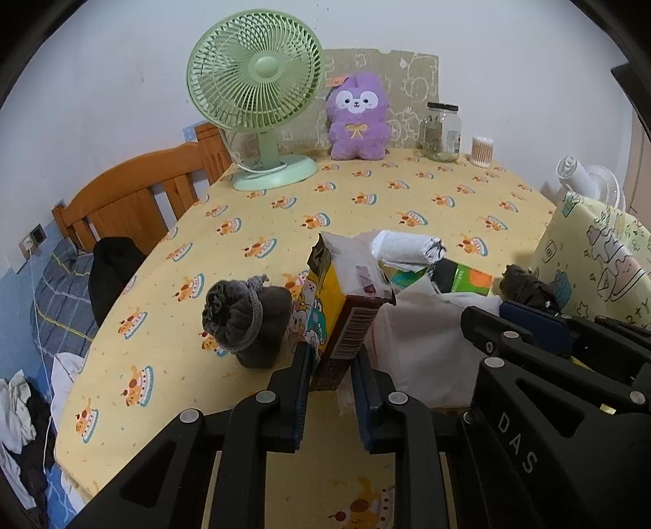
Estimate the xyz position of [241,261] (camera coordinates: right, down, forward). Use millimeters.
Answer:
(-92, -25, 254)

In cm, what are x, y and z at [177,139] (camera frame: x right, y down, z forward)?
(-41.8, -40.3, 51.7)

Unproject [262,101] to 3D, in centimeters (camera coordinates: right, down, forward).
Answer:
(-9.5, -26.4, 28.0)

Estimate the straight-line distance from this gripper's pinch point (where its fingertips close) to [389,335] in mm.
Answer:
34

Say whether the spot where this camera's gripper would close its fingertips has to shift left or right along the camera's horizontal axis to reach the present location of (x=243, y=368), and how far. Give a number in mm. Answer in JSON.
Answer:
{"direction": "left", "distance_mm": 58}

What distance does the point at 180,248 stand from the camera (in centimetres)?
28.9

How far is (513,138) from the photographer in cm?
49.5

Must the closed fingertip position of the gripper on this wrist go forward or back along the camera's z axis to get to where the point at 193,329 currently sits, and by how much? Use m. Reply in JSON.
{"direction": "forward", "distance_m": 0.058}

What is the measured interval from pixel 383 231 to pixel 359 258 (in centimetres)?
11.5

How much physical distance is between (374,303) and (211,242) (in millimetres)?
266

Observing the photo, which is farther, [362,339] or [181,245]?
[181,245]

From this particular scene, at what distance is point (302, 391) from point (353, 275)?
47mm

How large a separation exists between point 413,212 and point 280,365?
246mm

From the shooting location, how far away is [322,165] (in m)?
0.483

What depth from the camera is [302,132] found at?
0.548m

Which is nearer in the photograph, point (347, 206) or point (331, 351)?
point (331, 351)

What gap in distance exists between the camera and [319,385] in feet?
0.372

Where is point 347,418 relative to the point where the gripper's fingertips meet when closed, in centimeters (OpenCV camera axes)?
(1.1, 4.3, 0.0)

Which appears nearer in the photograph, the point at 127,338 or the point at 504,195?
the point at 127,338

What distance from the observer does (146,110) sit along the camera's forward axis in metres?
0.435

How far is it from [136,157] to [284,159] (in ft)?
1.655

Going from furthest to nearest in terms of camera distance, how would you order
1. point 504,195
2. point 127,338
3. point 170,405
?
1. point 504,195
2. point 127,338
3. point 170,405

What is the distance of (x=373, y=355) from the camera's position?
4.85 inches

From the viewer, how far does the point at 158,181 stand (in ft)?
1.890

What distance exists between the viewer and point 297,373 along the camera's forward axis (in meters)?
0.093

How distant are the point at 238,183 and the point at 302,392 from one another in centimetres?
45.0

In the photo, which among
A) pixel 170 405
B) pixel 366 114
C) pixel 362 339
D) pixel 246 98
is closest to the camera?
pixel 362 339
